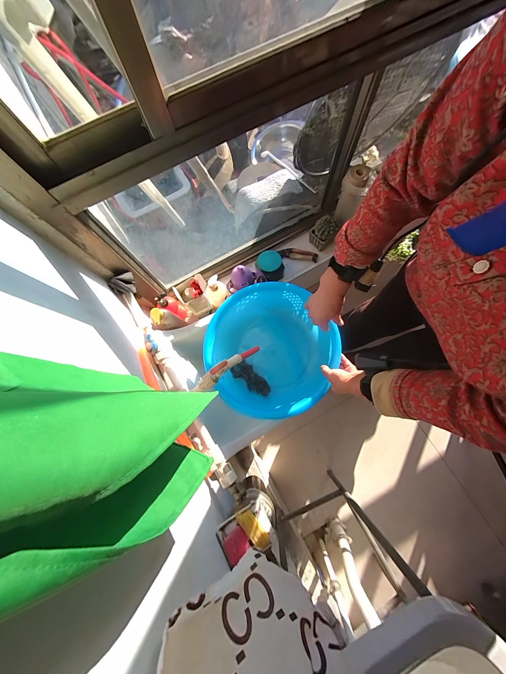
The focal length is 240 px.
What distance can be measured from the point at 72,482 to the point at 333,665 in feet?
1.109

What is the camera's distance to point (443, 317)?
29.4cm

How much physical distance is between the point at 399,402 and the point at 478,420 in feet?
0.415

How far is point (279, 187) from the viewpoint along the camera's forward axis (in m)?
0.982

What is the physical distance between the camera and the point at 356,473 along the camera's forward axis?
116.0cm

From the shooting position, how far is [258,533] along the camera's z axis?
55.0 centimetres

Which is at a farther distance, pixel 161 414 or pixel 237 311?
pixel 237 311

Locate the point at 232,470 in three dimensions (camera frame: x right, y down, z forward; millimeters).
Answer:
(-51, 328, 607)

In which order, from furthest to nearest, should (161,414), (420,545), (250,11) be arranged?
1. (420,545)
2. (250,11)
3. (161,414)

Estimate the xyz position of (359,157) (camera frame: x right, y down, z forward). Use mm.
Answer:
(468, -792, 1044)

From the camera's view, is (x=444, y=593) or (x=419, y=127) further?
(x=444, y=593)

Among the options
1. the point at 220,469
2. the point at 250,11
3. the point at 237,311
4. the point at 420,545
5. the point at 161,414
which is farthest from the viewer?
the point at 420,545

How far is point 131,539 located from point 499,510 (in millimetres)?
1797

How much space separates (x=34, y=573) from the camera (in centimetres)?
11.2

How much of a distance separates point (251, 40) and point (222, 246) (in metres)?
0.976

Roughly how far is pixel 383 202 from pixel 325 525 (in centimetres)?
133.2

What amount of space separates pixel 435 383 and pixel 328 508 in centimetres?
112.5

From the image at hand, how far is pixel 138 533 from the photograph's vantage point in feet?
0.650

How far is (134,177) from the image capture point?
18.79 inches

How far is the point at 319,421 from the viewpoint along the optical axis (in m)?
1.217

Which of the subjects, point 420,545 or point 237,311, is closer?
point 237,311

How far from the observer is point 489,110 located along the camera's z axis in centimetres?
19.5

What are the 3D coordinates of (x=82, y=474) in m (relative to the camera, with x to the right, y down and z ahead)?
(-0.088, 0.070, 0.127)
